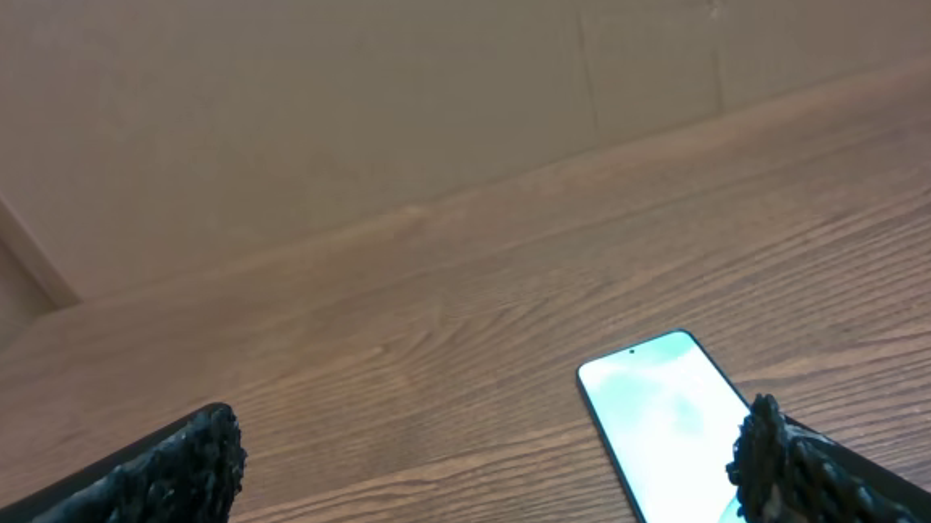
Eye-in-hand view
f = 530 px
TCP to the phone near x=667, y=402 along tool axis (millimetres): 147
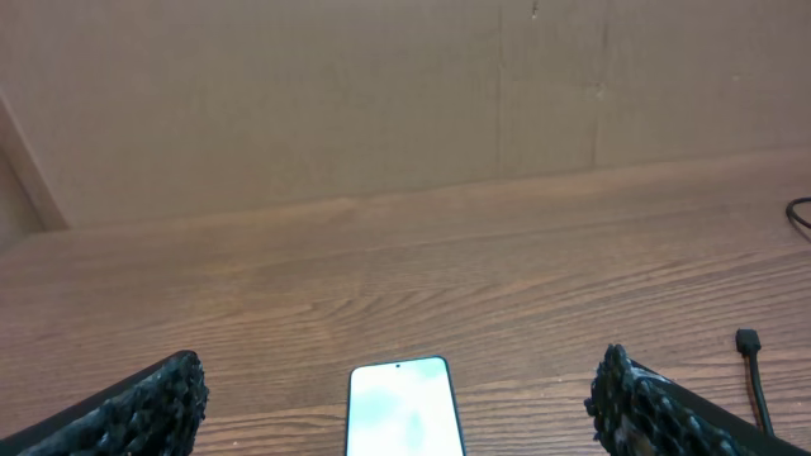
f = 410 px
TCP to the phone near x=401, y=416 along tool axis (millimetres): 124
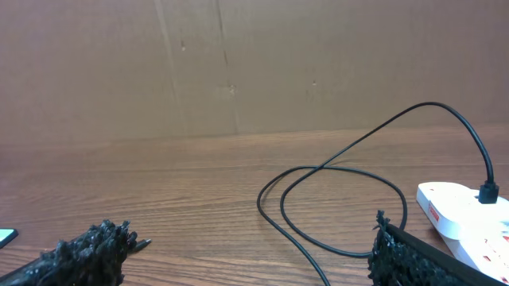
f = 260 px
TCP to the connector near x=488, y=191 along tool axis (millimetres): 144
